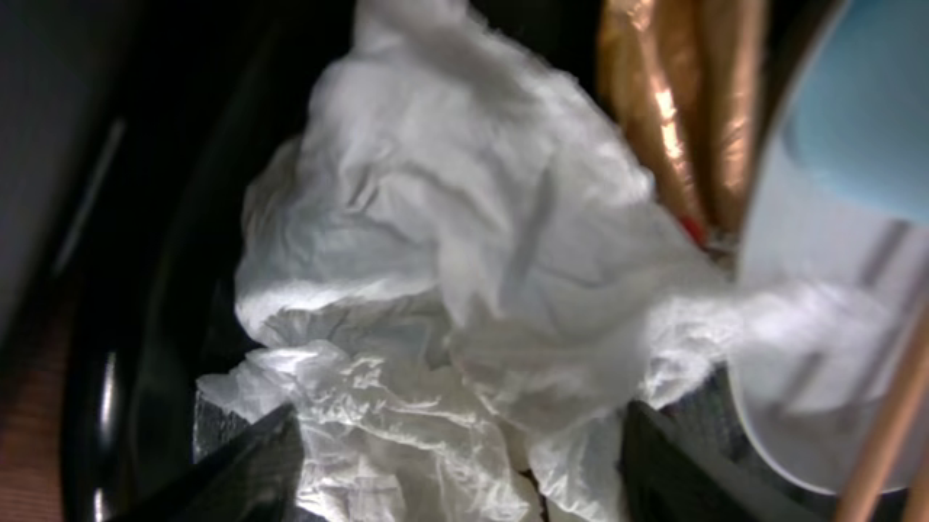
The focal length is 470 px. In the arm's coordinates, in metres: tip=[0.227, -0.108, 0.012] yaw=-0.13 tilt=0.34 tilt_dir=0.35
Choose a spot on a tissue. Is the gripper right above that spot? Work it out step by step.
Tissue: pixel (452, 276)
Where the gripper would land: (458, 422)
Error right in the picture ≈ 0.001 m
Error up in the picture ≈ 0.028 m
Picture right, in the arm's axes = (cos(yaw), sin(yaw)) = (cos(-0.13), sin(-0.13)) = (0.992, -0.130)
Picture up, in the arm's axes = (-sin(yaw), cos(yaw)) = (0.130, 0.992)
Move = error right · picture right + error up · picture up = 0.001 · (0.992, -0.130) + 0.028 · (0.130, 0.992) = (0.005, 0.028) m
Goal = tip + move = (0.227, -0.108) + (0.005, 0.028) = (0.232, -0.080) m
Length of the move = √(0.005² + 0.028²) = 0.028 m
Lined up (within 0.02 m)? 0.028 ≥ 0.02, so no
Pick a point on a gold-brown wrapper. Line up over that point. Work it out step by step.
Gold-brown wrapper: pixel (675, 100)
Where the gripper would land: (458, 422)
Error right in the picture ≈ 0.049 m
Error up in the picture ≈ 0.064 m
Picture right, in the arm's axes = (cos(yaw), sin(yaw)) = (cos(-0.13), sin(-0.13)) = (0.992, -0.130)
Picture up, in the arm's axes = (-sin(yaw), cos(yaw)) = (0.130, 0.992)
Move = error right · picture right + error up · picture up = 0.049 · (0.992, -0.130) + 0.064 · (0.130, 0.992) = (0.057, 0.057) m
Goal = tip + move = (0.227, -0.108) + (0.057, 0.057) = (0.284, -0.051) m
Length of the move = √(0.057² + 0.057²) = 0.081 m
Already lined up (within 0.02 m)? 0.081 ≥ 0.02, so no
